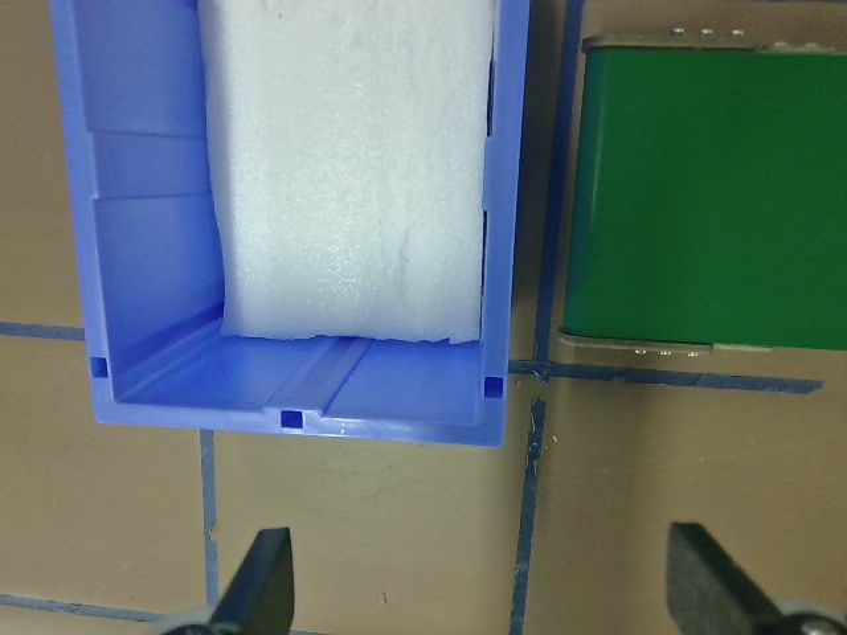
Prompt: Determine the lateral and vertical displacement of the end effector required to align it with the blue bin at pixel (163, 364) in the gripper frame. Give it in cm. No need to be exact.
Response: Left 16 centimetres; up 1 centimetre

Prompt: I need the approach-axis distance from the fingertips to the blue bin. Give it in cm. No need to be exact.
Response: Approximately 18 centimetres

